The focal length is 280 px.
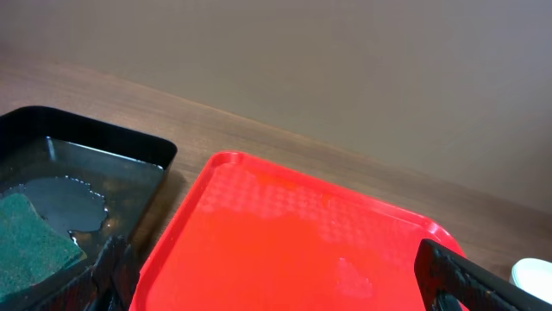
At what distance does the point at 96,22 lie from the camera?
1.707 feet

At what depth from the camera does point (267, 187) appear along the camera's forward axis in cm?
42.3

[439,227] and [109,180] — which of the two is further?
[439,227]

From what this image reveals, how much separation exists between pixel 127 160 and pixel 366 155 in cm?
50.2

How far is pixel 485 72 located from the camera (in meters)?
0.565

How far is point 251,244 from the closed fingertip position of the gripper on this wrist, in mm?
237

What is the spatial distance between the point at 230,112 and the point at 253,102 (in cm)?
5.4

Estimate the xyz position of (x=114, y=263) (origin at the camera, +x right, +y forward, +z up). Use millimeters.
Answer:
(-49, 83, -32)

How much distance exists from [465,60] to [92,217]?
0.673 metres

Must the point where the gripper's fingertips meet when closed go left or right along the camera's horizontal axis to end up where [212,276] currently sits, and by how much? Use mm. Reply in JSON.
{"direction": "left", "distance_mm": 62}

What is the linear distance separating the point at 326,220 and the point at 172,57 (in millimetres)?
428

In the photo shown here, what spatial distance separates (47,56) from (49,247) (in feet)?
1.674

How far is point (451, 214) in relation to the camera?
0.558 m

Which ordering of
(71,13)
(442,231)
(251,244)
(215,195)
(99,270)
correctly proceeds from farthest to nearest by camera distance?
(71,13), (442,231), (215,195), (251,244), (99,270)

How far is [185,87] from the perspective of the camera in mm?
583

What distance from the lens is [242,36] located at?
0.533 m

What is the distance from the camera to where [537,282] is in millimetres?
438

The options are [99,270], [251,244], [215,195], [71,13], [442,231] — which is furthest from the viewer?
[71,13]

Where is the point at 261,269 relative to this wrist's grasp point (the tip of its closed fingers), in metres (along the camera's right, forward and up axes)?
(-0.016, 0.201, -0.087)

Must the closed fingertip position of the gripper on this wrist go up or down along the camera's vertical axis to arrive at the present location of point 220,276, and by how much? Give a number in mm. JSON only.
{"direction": "down", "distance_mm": 84}

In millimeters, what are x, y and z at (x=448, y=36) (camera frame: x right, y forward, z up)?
(327, 532, 229)

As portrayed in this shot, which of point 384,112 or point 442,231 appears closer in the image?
point 442,231

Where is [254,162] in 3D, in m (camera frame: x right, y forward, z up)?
(-0.038, 0.451, -0.010)

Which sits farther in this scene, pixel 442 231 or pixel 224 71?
pixel 224 71

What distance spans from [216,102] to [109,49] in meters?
0.229

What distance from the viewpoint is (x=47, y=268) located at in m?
0.199

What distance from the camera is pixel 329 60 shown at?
554mm
